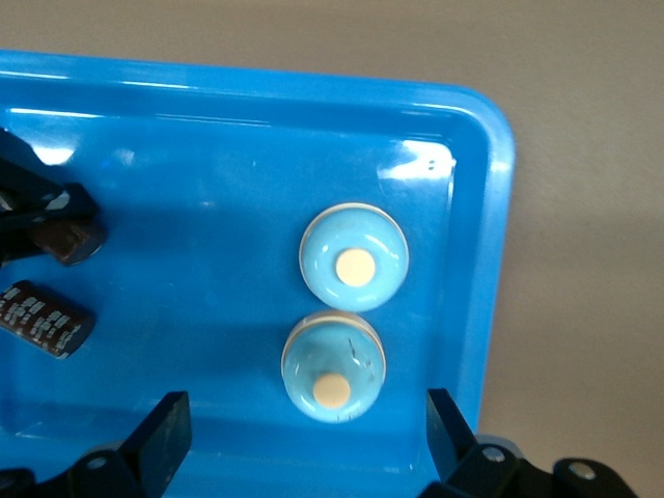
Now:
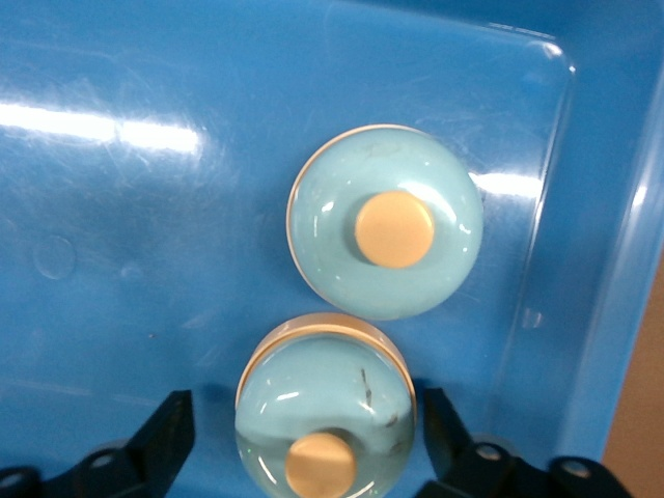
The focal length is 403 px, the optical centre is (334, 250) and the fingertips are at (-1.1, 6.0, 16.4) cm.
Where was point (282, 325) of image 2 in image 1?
[303, 319]
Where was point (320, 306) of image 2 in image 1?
[323, 306]
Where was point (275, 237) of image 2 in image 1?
[294, 269]
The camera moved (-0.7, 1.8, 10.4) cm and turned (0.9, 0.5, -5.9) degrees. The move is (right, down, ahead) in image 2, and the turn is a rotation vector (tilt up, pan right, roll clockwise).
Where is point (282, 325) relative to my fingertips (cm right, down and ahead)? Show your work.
Same point in image 1: (303, 319)
Lens distortion: small
Corrected for the turn = (303, 319) rotated by (-0.9, -0.5, 5.9) degrees = (292, 322)
Disparity in x = 292 - 282 = 10 px
Pixels from centre = 292 - 334 = -42 px
Depth = (focal length * move right - pixels from centre * move ahead) / disparity = (403 * (-0.7) - (-42) * 10.4) / 10 = (-282.1 - (-436.8)) / 10 = 154.7 / 10 = 15.5 cm
Right of the camera = (x - centre x) * depth / focal length = (282 - 334) * 15.5 / 403 = -2.0 cm
Down from the camera = (y - centre y) * depth / focal length = (325 - 250) * 15.5 / 403 = 2.9 cm
Offset = (right, down, depth) - fingertips = (-2.0, 2.9, 15.5) - (-1.1, 6.0, 16.4) = (-0.9, -3.1, -0.9) cm
Between the fingers? no
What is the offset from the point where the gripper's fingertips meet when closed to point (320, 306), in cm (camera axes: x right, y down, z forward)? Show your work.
Same point in image 1: (323, 306)
Lens distortion: small
Corrected for the turn = (323, 306) rotated by (-0.9, -0.5, 5.9) degrees = (313, 311)
Disparity in x = 313 - 320 = -7 px, too small to triangulate
Depth by eye ≈ 15.0 cm
Right of the camera = (x - centre x) * depth / focal length = (320 - 334) * 15.0 / 403 = -0.5 cm
Down from the camera = (y - centre y) * depth / focal length = (306 - 250) * 15.0 / 403 = 2.1 cm
Offset = (right, down, depth) - fingertips = (-0.5, 2.1, 15.0) - (-1.1, 6.0, 16.4) = (0.6, -3.9, -1.4) cm
Between the fingers? no
